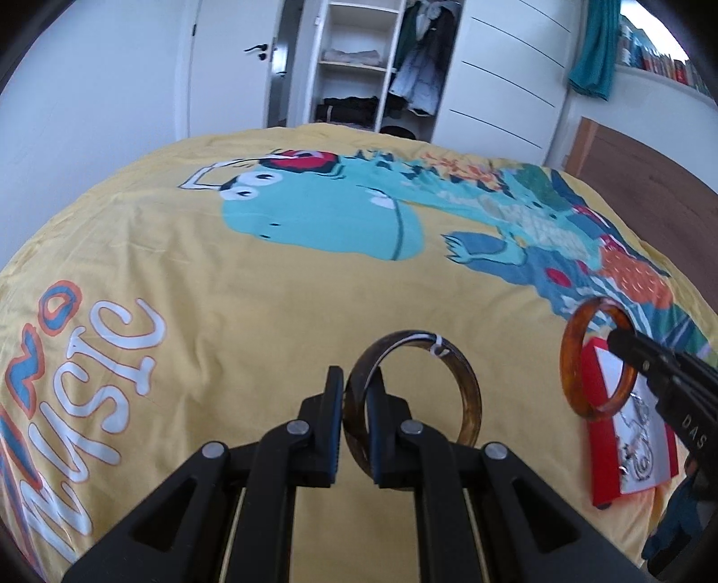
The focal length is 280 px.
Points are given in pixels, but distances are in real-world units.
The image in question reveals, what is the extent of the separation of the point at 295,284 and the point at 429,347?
0.187 meters

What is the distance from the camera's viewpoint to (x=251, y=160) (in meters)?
0.575

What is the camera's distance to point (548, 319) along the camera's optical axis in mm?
307

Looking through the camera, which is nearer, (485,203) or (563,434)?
(563,434)

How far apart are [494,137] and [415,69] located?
1.841 ft

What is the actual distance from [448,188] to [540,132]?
1.223 metres

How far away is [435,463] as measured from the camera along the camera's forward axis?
6.1cm

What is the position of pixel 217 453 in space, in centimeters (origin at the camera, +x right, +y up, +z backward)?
(-3.8, -4.2, -6.1)

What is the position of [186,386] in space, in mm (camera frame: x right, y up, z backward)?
(-138, -68, -187)

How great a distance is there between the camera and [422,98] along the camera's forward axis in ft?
3.564

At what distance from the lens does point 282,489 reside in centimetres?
5.1

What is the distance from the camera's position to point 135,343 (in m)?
0.196

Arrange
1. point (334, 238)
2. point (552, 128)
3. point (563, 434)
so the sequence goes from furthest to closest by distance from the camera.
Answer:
point (552, 128) > point (334, 238) > point (563, 434)

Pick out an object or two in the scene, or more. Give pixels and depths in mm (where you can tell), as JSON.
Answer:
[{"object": "yellow dinosaur-print bedspread", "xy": [269, 286], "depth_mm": 278}, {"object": "dark brown bangle", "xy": [469, 395]}]

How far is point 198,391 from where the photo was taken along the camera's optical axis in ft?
0.617

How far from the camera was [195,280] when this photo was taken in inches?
10.50

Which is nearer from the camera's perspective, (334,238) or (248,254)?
(248,254)

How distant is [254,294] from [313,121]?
138.5 centimetres
